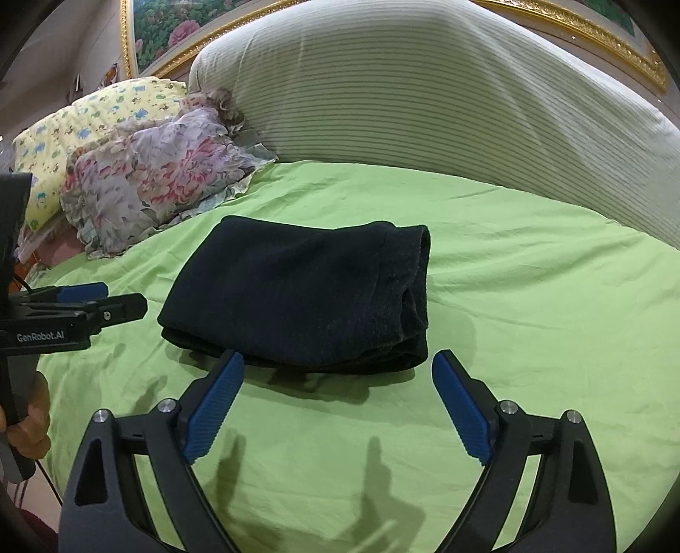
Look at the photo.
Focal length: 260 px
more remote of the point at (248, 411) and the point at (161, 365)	the point at (161, 365)
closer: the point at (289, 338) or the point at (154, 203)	the point at (289, 338)
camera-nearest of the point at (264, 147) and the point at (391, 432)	the point at (391, 432)
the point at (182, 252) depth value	34 cm
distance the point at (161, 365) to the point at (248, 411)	12 cm
